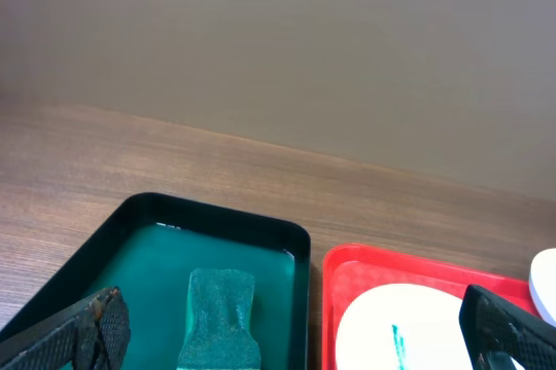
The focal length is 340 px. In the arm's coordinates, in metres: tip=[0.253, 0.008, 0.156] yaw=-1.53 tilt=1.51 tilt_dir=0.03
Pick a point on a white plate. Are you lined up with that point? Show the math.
White plate: pixel (403, 312)
Spot straight below the gripper: below the picture
Offset right in the picture ≈ 0.141 m
Offset up in the picture ≈ 0.151 m
Picture right, in the arm's axes = (cos(yaw), sin(yaw)) = (cos(-1.53), sin(-1.53)) = (0.041, -0.999)
Picture up, in the arm's axes = (-sin(yaw), cos(yaw)) = (0.999, 0.041)
Move = offset right × picture right + offset up × picture up = 0.141 × (0.041, -0.999) + 0.151 × (0.999, 0.041) = (0.157, -0.135) m
Goal = tip + move = (0.253, 0.008) + (0.157, -0.135) = (0.410, -0.127) m
Length of the move = √(0.157² + (-0.135)²) = 0.207 m
Lined up (within 0.02 m)? 0.207 ≥ 0.02, so no
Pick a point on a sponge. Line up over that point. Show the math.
Sponge: pixel (219, 347)
Spot straight below the gripper: below the picture
Offset right in the picture ≈ -0.021 m
Offset up in the picture ≈ 0.076 m
Picture right, in the arm's axes = (cos(yaw), sin(yaw)) = (cos(-1.53), sin(-1.53)) = (0.041, -0.999)
Picture up, in the arm's axes = (-sin(yaw), cos(yaw)) = (0.999, 0.041)
Move = offset right × picture right + offset up × picture up = -0.021 × (0.041, -0.999) + 0.076 × (0.999, 0.041) = (0.075, 0.024) m
Goal = tip + move = (0.253, 0.008) + (0.075, 0.024) = (0.328, 0.032) m
Length of the move = √(0.075² + 0.024²) = 0.079 m
Lined up to begin with (within 0.02 m)? 0.079 ≥ 0.02, so no
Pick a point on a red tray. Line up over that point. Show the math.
Red tray: pixel (361, 266)
Spot straight below the gripper: below the picture
Offset right in the picture ≈ 0.113 m
Offset up in the picture ≈ 0.216 m
Picture right, in the arm's axes = (cos(yaw), sin(yaw)) = (cos(-1.53), sin(-1.53)) = (0.041, -0.999)
Picture up, in the arm's axes = (-sin(yaw), cos(yaw)) = (0.999, 0.041)
Move = offset right × picture right + offset up × picture up = 0.113 × (0.041, -0.999) + 0.216 × (0.999, 0.041) = (0.220, -0.104) m
Goal = tip + move = (0.253, 0.008) + (0.220, -0.104) = (0.473, -0.096) m
Length of the move = √(0.220² + (-0.104)²) = 0.243 m
Lined up to begin with (within 0.02 m)? 0.243 ≥ 0.02, so no
